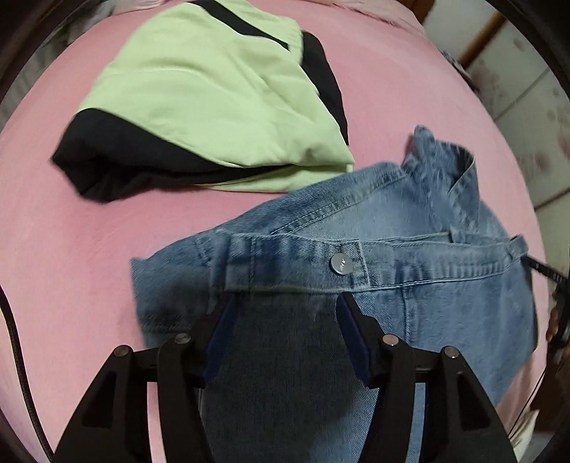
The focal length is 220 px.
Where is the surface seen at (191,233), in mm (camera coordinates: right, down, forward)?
(-71, -6, 158)

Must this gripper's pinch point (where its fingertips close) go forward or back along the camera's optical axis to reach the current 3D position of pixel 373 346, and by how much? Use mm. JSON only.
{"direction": "back", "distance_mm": 57}

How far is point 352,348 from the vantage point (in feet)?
0.292

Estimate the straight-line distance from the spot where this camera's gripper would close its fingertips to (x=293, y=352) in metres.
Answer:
0.045

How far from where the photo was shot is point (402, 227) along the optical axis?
0.188m

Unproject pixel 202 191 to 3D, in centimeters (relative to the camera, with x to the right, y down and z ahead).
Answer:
(-6.8, -4.1, 17.0)

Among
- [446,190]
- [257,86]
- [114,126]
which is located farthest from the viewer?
[446,190]

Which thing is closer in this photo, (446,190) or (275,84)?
(275,84)

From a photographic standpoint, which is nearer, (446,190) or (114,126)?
(114,126)

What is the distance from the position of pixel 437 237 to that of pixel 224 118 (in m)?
0.240

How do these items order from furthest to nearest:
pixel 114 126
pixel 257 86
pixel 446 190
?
pixel 446 190 > pixel 257 86 > pixel 114 126

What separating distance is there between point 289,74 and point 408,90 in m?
0.310

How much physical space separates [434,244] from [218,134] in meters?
0.232

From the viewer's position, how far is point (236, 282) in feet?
0.480

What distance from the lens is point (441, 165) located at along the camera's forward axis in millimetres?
229

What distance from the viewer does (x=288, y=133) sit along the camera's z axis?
6.36 inches

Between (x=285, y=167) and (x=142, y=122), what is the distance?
13.1cm

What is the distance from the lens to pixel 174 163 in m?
0.153

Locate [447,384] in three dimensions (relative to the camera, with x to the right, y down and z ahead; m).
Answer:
(0.056, 0.049, 0.047)

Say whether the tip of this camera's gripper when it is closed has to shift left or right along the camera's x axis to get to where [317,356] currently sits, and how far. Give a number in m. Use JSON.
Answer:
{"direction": "right", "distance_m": 0.024}

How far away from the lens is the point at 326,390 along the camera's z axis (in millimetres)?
134

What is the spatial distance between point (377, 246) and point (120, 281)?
0.700 ft

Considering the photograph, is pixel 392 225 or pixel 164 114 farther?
pixel 392 225

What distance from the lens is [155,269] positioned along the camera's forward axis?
139 mm

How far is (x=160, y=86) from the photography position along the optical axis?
141 millimetres

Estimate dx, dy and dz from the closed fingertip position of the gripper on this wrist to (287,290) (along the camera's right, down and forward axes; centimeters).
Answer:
(0.2, 0.0, 2.1)

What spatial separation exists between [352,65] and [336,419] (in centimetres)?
49.2
